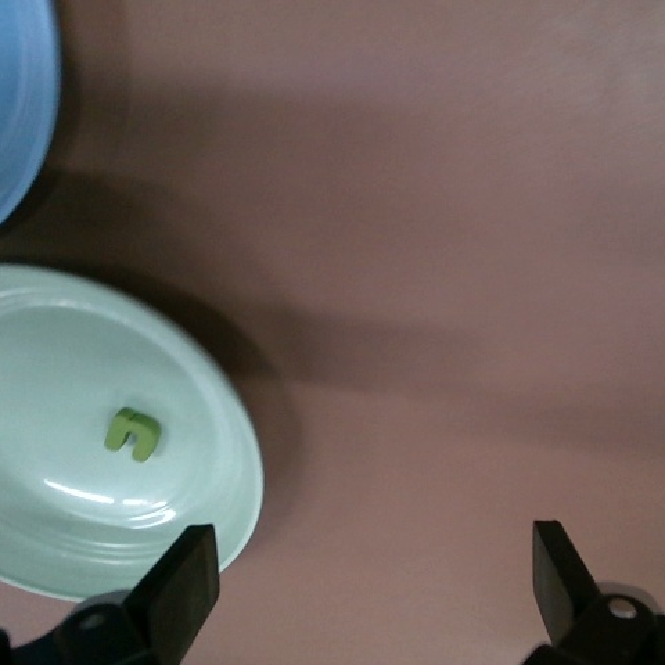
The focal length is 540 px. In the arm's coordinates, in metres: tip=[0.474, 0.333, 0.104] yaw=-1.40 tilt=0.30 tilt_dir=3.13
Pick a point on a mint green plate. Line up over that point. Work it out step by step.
Mint green plate: at (71, 518)
Where the gripper would land: (399, 371)
Gap right in the picture ≈ -0.184 m
Gap up in the picture ≈ -0.092 m
Picture right, in the arm's axes = (cos(yaw), sin(yaw)) = (cos(-1.40), sin(-1.40)) = (0.170, -0.985)
Picture up, in the arm's axes = (-sin(yaw), cos(yaw)) = (0.985, 0.170)
Move = gap right × picture right + gap up × picture up = -0.184 × (0.170, -0.985) + (-0.092) × (0.985, 0.170) = (-0.122, 0.166) m
New position = tip + move = (0.474, 0.333) + (-0.122, 0.166) = (0.352, 0.499) m
Distance to move = √((-0.122)² + 0.166²) = 0.206 m
Lined up before moving (within 0.02 m)? 0.206 ≥ 0.02, so no
